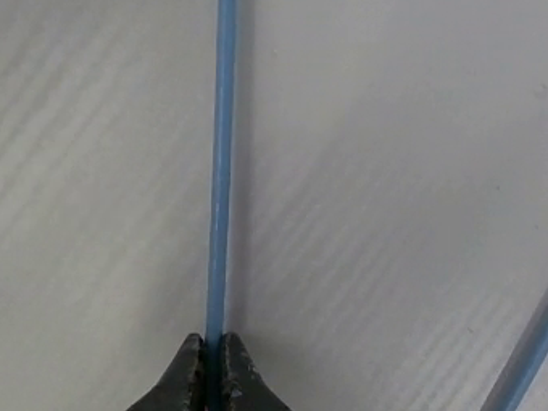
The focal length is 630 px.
How far from the camera would you say the point at 271,358 is? In inches, please. Format: JSON

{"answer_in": 5.8}

Estimate how far from the lens the point at 286,99 is. In inches, please. Format: JSON

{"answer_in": 5.8}

How far from the camera would you say the point at 323,223 is? In inches, please. Format: JSON

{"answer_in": 5.8}

What is the distance between the camera and the point at 318,8? In inches, please. Format: JSON

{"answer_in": 5.8}

Depth reading at the point at 116,157? In inches, please. Format: JSON

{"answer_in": 5.9}

Looking at this photo, what's the depth of the point at 123,339? In inches, please. Format: JSON

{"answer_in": 5.8}

Quick one: depth of the point at 336,68? In inches, please. Format: JSON

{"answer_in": 5.8}

Give me the direct distance from the point at 286,99 to the point at 123,339. In inches, please. Format: JSON

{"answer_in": 2.7}

